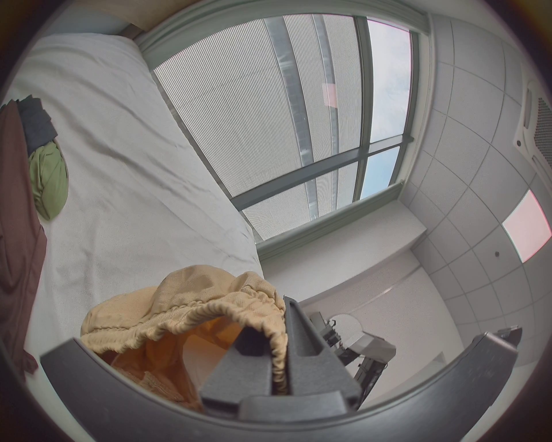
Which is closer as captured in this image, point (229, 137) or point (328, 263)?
point (229, 137)

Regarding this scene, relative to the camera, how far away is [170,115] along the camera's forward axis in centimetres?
66.1

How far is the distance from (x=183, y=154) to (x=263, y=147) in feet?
2.412

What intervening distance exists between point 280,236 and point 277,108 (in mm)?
1494

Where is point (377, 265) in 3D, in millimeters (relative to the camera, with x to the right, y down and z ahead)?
(1571, 694, 1985)

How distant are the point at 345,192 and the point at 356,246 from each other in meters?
0.844

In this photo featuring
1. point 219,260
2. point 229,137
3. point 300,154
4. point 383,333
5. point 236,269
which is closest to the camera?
point 219,260

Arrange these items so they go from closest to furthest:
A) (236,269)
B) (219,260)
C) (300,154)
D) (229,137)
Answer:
1. (219,260)
2. (236,269)
3. (229,137)
4. (300,154)

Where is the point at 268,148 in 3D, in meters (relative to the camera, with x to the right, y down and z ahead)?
(-0.067, -0.663, 1.275)

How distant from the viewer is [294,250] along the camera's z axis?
2.304 metres

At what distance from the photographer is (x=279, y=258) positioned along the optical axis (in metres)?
2.282

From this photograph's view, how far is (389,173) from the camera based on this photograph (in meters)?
2.092

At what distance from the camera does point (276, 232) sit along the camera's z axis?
6.764 ft

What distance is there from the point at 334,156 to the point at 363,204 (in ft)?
3.169

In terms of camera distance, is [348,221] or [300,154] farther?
[348,221]

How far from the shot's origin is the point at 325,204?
198.7 centimetres

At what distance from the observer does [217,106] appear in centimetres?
88.1

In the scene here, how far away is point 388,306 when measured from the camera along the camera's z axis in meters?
2.016

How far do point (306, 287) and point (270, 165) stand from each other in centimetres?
165.1

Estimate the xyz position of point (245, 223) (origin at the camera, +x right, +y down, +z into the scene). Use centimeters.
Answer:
(-32.5, 2.3, 160.7)

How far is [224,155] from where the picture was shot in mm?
1191

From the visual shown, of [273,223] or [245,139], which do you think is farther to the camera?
[273,223]

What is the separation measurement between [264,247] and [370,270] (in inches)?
66.79
